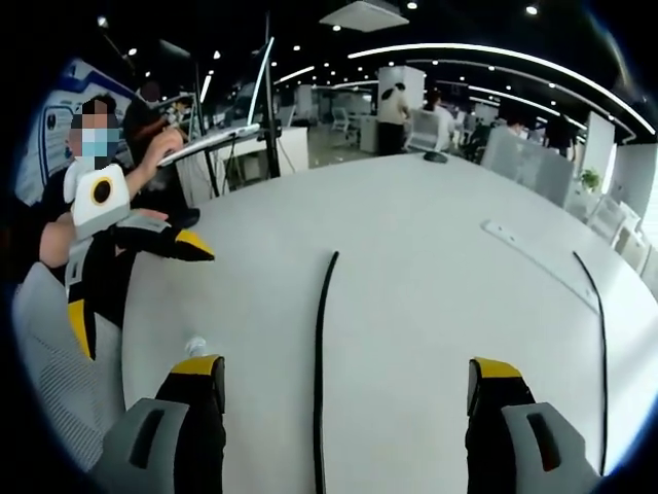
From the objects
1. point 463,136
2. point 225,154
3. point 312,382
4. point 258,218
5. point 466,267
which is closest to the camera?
point 312,382

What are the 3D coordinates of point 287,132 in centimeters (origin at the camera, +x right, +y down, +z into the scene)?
(-41.5, -102.5, 157.7)

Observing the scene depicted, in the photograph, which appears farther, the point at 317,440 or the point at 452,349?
the point at 452,349

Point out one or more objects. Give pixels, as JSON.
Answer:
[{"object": "blue wall poster", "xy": [63, 89]}]

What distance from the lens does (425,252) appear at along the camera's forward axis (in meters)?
0.281

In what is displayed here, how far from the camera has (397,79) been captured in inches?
140.82

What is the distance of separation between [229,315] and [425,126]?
2.861 m

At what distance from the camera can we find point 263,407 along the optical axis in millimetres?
134

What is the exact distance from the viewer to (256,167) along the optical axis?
211.7 cm

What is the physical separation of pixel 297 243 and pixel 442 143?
276.5 cm

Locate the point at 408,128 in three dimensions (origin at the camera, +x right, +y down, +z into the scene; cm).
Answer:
(101.6, -182.1, 262.3)

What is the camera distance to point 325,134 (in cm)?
416.2

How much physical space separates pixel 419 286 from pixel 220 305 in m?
0.225

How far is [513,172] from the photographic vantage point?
654 mm

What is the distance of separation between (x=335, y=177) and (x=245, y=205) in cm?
23.2

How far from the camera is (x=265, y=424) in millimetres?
122

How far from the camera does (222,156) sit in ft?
4.792

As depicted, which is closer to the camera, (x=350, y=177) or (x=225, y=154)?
(x=350, y=177)
